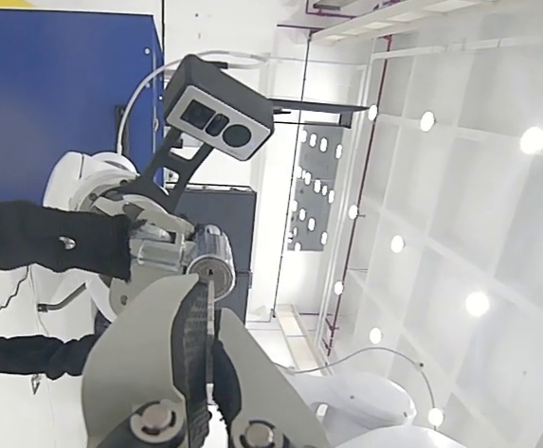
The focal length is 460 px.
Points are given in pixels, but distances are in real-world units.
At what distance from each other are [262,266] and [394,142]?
263.3 cm

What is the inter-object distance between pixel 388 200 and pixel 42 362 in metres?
6.844

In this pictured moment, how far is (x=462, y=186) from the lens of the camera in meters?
5.645

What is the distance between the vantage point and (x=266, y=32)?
7.305m

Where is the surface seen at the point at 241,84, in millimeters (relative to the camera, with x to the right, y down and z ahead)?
(-20, -87, 309)

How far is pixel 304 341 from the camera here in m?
7.331

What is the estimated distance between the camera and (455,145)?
5849mm

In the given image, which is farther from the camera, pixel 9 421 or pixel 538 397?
pixel 538 397

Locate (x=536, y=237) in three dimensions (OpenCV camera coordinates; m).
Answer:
(2.558, 0.141, 4.709)

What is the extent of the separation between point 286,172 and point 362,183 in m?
1.213

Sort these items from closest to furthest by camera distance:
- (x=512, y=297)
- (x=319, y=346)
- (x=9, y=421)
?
(x=9, y=421)
(x=512, y=297)
(x=319, y=346)

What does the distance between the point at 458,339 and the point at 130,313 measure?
5768 mm

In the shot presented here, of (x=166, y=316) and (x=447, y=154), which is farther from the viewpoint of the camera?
(x=447, y=154)

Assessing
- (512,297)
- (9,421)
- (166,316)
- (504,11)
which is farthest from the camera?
(504,11)

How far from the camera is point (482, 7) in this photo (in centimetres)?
586.2

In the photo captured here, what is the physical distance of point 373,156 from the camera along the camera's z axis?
735.0 centimetres

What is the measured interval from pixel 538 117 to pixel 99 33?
5123 millimetres

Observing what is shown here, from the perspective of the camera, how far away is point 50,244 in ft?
0.572

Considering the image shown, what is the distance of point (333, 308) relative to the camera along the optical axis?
758.0 centimetres

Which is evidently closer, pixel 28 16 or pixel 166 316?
pixel 166 316

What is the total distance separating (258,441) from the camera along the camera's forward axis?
0.080m

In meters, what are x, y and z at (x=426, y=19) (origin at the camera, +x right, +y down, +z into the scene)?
(2.012, -2.641, 6.748)

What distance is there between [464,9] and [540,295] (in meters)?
3.564
